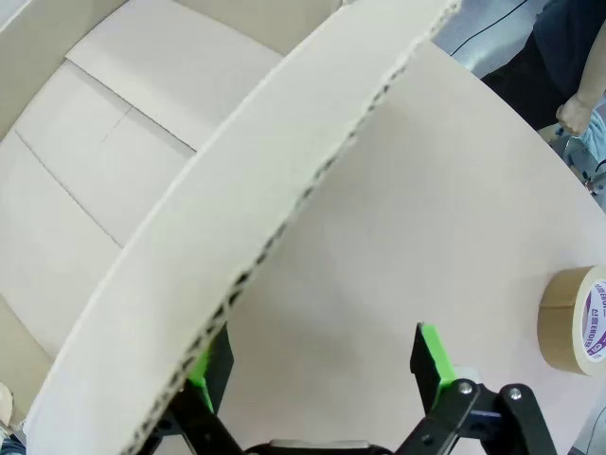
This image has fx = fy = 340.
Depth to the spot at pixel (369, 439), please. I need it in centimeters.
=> around 23.9 centimeters
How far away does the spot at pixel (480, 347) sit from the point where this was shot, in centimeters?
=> around 26.1 centimeters
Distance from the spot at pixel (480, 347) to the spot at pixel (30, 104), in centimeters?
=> around 50.4 centimeters
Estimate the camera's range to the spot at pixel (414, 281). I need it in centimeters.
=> around 26.5 centimeters
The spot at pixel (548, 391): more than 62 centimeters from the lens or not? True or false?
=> false
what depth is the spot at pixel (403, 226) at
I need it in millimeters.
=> around 271 millimeters
